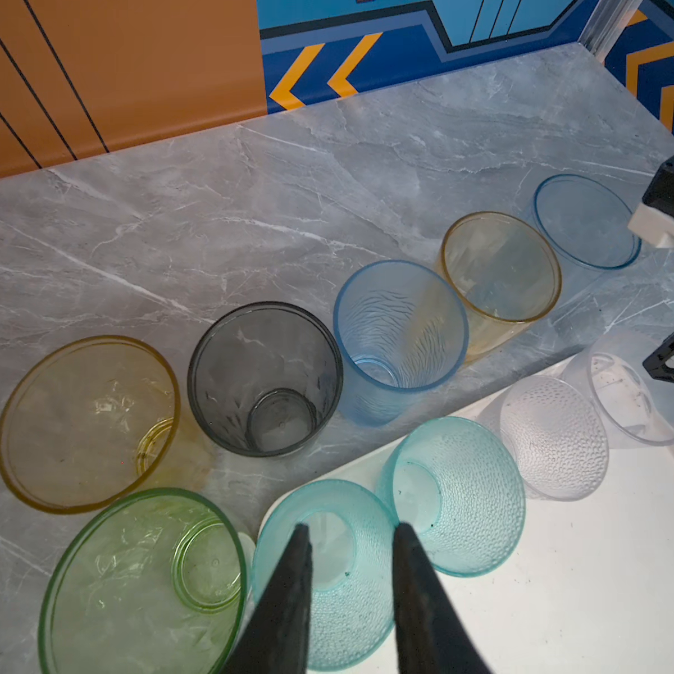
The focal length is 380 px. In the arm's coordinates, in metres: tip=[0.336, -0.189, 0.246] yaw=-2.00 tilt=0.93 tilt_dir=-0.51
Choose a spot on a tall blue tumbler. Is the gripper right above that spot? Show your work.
Tall blue tumbler: pixel (410, 317)
Going straight down, the gripper lands at: (325, 540)
Gap right in the image ≈ 0.057 m
Gap up in the image ≈ 0.132 m
Image right, in the arm's axes = (cos(yaw), sin(yaw)) = (cos(-2.00), sin(-2.00)) = (-0.416, -0.909)
Image up, in the arm's axes = (-sin(yaw), cos(yaw)) = (0.909, -0.416)
Move = gap right × image right + gap up × image up = 0.057 × (-0.416, -0.909) + 0.132 × (0.909, -0.416) = (0.096, -0.107) m
Target = tip + move = (0.336, -0.189) + (0.096, -0.107) = (0.432, -0.296) m
Distance to move = √(0.096² + (-0.107)²) = 0.144 m
Lined up (within 0.02 m)? 0.144 ≥ 0.02, so no
